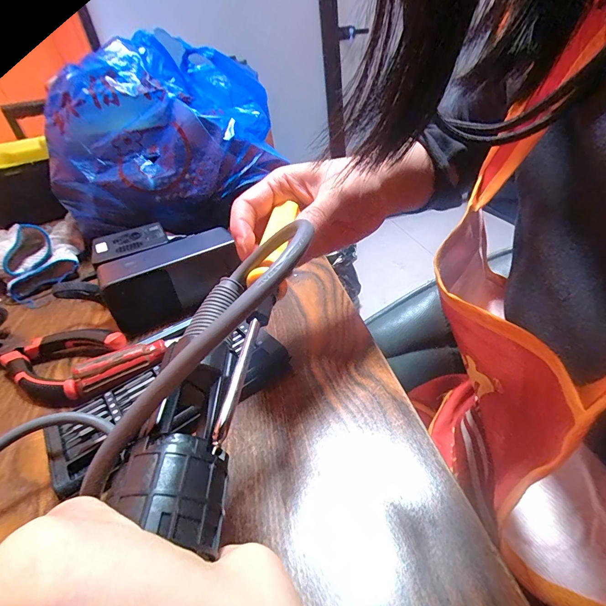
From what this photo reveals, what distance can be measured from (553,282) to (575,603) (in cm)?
15.2

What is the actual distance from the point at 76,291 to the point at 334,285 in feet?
0.78

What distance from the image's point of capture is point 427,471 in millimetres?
187

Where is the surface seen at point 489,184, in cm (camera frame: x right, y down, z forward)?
(11.9, -7.5, 22.2)

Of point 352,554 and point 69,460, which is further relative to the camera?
point 69,460

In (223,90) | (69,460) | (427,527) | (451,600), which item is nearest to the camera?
(451,600)

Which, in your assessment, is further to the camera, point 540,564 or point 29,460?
point 29,460

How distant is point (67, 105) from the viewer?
1.197 ft

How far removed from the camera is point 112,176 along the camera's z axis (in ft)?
1.35

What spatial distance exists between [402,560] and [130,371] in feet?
0.69

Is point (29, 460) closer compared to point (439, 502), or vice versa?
point (439, 502)

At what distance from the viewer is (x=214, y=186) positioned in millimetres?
406

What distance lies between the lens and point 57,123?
0.38 metres

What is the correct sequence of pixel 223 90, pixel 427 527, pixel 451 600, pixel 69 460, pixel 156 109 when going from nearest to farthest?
pixel 451 600, pixel 427 527, pixel 69 460, pixel 156 109, pixel 223 90

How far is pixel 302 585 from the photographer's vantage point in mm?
153

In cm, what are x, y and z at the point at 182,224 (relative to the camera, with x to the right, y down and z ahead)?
(-14.5, -9.5, 42.0)

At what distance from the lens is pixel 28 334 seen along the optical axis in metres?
0.34

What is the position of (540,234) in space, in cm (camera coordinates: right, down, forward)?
(13.3, -3.8, 19.5)

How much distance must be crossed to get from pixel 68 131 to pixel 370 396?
0.44 meters

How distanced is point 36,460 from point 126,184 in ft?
1.00

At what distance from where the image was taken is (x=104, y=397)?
23.9 cm

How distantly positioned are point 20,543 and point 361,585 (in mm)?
137

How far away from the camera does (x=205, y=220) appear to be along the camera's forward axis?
423 millimetres
